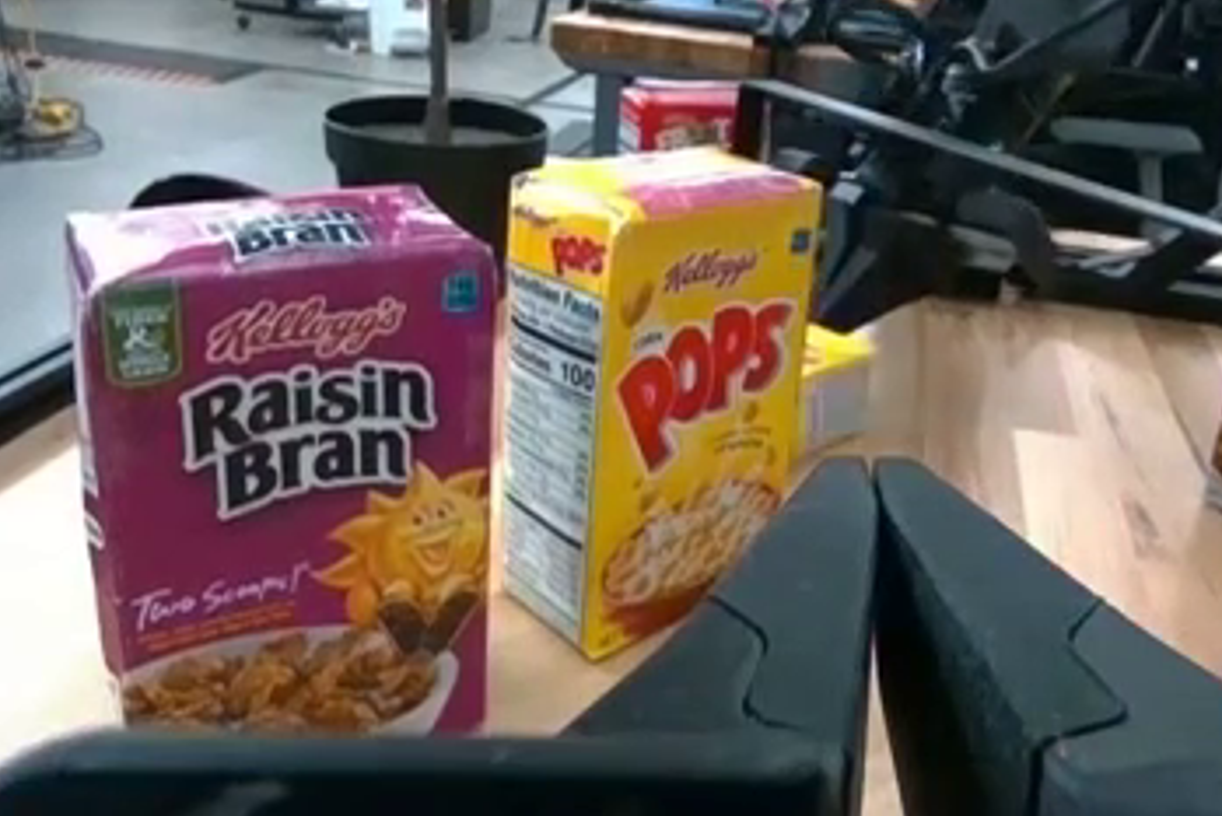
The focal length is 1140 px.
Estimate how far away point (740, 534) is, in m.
0.340
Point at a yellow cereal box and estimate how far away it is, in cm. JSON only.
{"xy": [656, 239], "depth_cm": 27.5}
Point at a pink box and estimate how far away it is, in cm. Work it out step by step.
Location: (285, 316)
Edge pixels: (85, 460), (488, 460)
Apparent span = 488 - 85 = 403 px
Real span ≈ 7.6 cm
Distance = focal length * real span / apparent span = 1140 * 7.6 / 403 = 21.5 cm
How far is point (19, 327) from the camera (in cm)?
254.4
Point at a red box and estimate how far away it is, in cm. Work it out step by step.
Location: (681, 113)
Edge pixels: (621, 117), (733, 117)
Apparent span = 733 - 621 = 112 px
Real span ≈ 6.5 cm
Distance = focal length * real span / apparent span = 1140 * 6.5 / 112 = 66.2 cm
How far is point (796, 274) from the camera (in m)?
0.318
